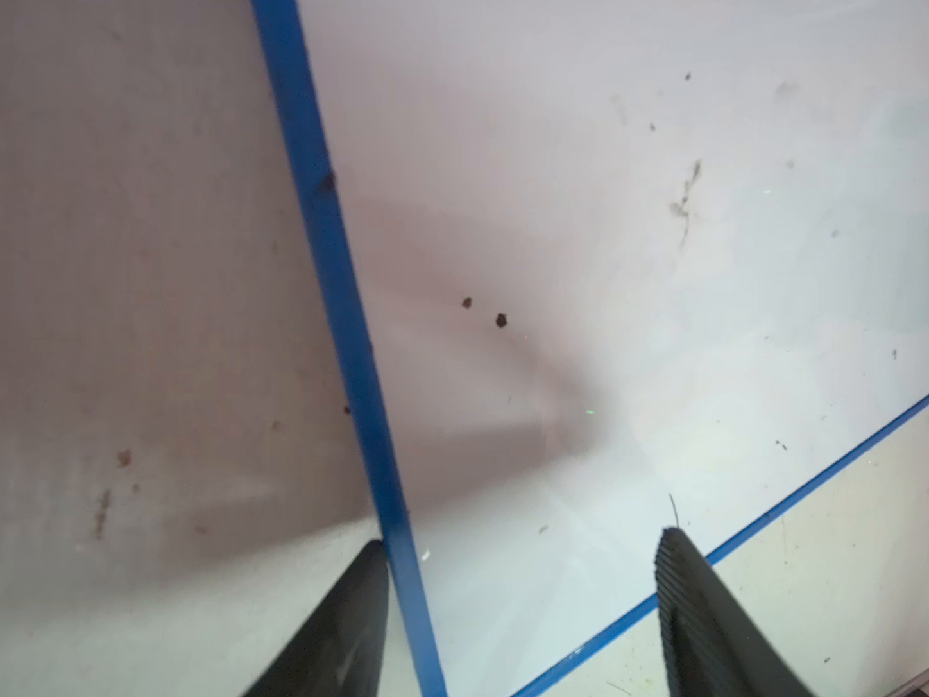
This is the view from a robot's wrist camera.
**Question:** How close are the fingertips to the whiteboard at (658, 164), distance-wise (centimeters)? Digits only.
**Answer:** 9.8

